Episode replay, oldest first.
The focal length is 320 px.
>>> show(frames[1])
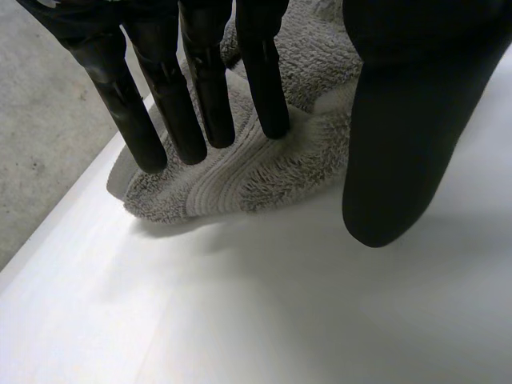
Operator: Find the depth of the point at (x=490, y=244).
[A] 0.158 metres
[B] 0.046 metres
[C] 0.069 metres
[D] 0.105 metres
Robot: [A]
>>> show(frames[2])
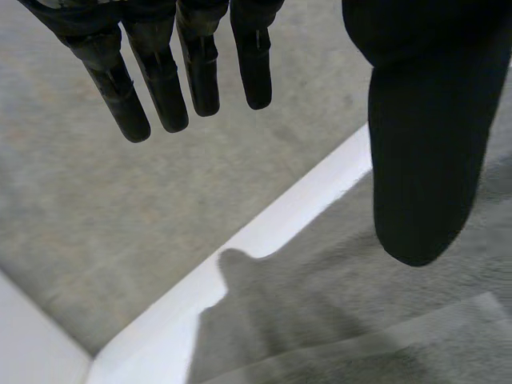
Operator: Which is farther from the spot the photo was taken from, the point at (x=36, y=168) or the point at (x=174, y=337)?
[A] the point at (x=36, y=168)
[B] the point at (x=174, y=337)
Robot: [A]
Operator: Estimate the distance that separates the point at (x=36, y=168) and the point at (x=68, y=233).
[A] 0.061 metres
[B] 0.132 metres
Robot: [B]
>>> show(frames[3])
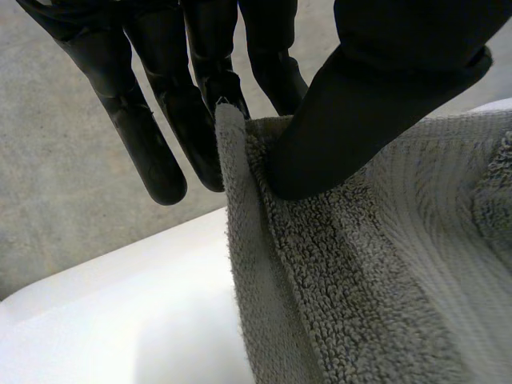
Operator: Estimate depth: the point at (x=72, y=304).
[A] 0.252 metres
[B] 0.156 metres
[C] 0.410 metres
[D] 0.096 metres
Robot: [C]
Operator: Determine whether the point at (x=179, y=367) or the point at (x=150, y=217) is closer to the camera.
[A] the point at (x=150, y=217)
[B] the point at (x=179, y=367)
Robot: [B]
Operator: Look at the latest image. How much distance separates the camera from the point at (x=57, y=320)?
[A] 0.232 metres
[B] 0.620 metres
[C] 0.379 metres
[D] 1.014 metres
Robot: [C]
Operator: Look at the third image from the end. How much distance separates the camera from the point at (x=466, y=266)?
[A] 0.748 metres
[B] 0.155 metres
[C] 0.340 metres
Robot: [B]
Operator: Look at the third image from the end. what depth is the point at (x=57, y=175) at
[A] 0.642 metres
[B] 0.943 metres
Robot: [A]
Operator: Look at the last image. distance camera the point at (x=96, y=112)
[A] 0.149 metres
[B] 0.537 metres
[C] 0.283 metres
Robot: [B]
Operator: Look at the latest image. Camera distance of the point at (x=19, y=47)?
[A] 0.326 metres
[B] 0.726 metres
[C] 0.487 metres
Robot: [C]
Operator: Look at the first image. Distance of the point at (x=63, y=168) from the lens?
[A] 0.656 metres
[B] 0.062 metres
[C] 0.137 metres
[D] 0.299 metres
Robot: [A]
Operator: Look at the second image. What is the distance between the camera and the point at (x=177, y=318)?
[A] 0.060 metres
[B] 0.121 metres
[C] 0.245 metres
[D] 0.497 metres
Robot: [D]
